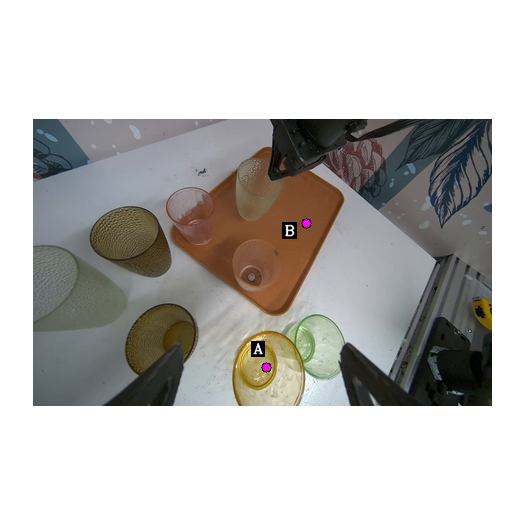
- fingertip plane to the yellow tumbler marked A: 10 centimetres
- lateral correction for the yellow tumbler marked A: Right
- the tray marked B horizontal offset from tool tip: Right by 11 centimetres
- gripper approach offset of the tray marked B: 32 centimetres
